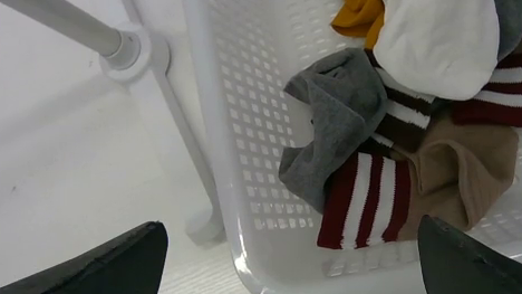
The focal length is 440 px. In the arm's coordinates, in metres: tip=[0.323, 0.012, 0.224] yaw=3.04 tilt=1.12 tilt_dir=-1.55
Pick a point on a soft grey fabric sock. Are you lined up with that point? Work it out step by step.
Soft grey fabric sock: at (342, 88)
Going straight down, the gripper lands at: (356, 252)
Gap right in the picture ~ -0.004 m
Gap up in the picture ~ 0.109 m
Picture right, in the arm's axes = (cos(yaw), sin(yaw)) = (cos(3.04), sin(3.04)) = (-0.995, 0.101)
Picture up, in the arm's axes = (-sin(yaw), cos(yaw)) = (-0.101, -0.995)
Move = gap right * picture right + gap up * picture up = -0.004 * (-0.995, 0.101) + 0.109 * (-0.101, -0.995) = (-0.007, -0.109) m
New position = tip + move = (0.323, 0.012) + (-0.007, -0.109) = (0.316, -0.097) m
Distance to move = sqrt((-0.007)**2 + (-0.109)**2) = 0.109 m
Lined up (within 0.02 m)? 0.109 >= 0.02, so no
